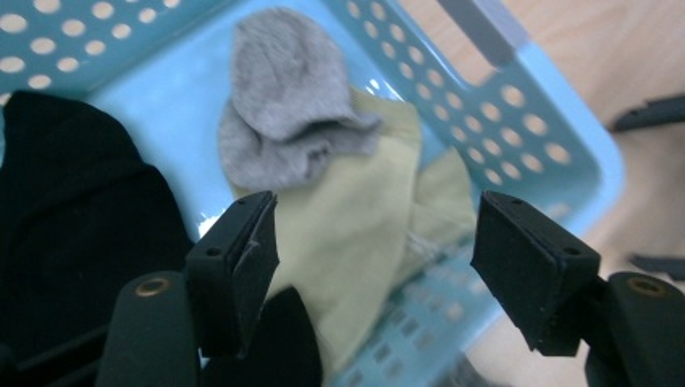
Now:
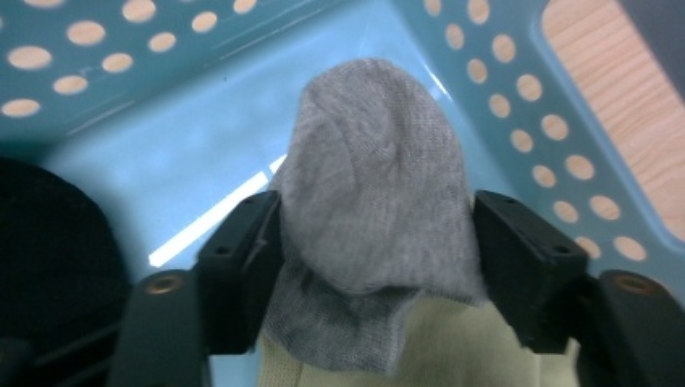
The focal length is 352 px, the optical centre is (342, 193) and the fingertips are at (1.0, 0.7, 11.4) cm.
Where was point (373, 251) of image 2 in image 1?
[292, 117]
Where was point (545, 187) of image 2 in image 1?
[409, 78]
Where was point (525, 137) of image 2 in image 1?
[389, 46]
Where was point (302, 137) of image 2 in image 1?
[237, 51]
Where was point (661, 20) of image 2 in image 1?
out of view
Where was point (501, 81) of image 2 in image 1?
[365, 12]
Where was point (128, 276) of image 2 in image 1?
[146, 164]
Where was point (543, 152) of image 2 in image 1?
[400, 53]
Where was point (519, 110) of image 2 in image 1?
[380, 29]
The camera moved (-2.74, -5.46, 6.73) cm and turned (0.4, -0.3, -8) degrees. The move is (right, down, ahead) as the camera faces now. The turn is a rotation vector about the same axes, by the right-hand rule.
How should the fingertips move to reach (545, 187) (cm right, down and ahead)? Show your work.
In image 1: (409, 78)
Lens distortion: small
Without the rotation = (409, 78) rotated by (-0.4, 0.3, 8) degrees = (426, 91)
Disparity in x = 426 - 545 = -119 px
Pixels from centre = 426 - 342 = 84 px
Depth = (focal length · move right - pixels from centre · move ahead) / disparity = (352 · (-2.74) - 84 · 6.73) / (-119) = (-964.48 - 565.32) / (-119) = -1529.8 / (-119) = 12.9 cm
Right of the camera = (x - centre x) · depth / focal length = (545 - 342) · 12.9 / 352 = 7.4 cm
Down from the camera = (y - centre y) · depth / focal length = (187 - 193) · 12.9 / 352 = -0.2 cm
From the fingertips = (right, down, depth) - fingertips = (7.4, -0.2, 12.9) - (1.0, 0.7, 11.4) = (6.4, -0.9, 1.5) cm
Between the fingers? no
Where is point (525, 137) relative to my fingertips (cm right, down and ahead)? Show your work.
In image 1: (389, 46)
Lens distortion: small
Without the rotation = (389, 46) rotated by (-0.4, 0.3, 8) degrees = (411, 57)
Disparity in x = 411 - 525 = -114 px
Pixels from centre = 411 - 342 = 69 px
Depth = (focal length · move right - pixels from centre · move ahead) / disparity = (352 · (-2.74) - 69 · 6.73) / (-114) = (-964.48 - 464.37) / (-114) = -1428.85 / (-114) = 12.5 cm
Right of the camera = (x - centre x) · depth / focal length = (525 - 342) · 12.5 / 352 = 6.5 cm
Down from the camera = (y - centre y) · depth / focal length = (137 - 193) · 12.5 / 352 = -2.0 cm
From the fingertips = (right, down, depth) - fingertips = (6.5, -2.0, 12.5) - (1.0, 0.7, 11.4) = (5.5, -2.7, 1.1) cm
Between the fingers? no
